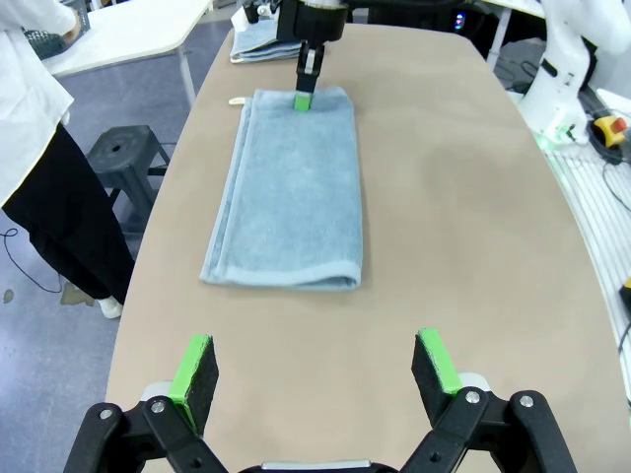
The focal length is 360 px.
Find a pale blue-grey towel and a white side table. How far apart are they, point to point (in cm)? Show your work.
Pale blue-grey towel: at (290, 187), depth ≈ 45.1 cm
White side table: at (118, 34), depth ≈ 83.5 cm
Offset in the image plane ≈ 78.9 cm
Depth offset = 83.5 − 45.1 = 38.4 cm
Distance = √(offset in the image plane² + depth offset²) = √(78.9² + 38.4²) = 87.7 cm
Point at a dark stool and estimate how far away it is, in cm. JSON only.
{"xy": [124, 158], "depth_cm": 117.2}
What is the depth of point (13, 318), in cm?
123.2
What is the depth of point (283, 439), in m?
0.289
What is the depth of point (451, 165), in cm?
48.1
